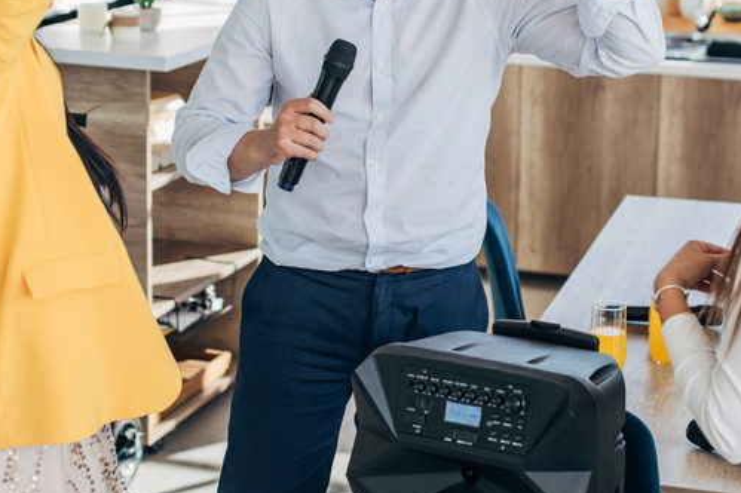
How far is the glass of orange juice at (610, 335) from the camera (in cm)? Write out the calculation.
Edge pixels: (622, 302), (622, 369)
True size: about 12.0 cm
Size in the image = 369 - 302 = 67 px
Focal length: about 1460 px
Depth = focal length * true size / size in the image = 1460 * 12.0 / 67 = 261.5 cm
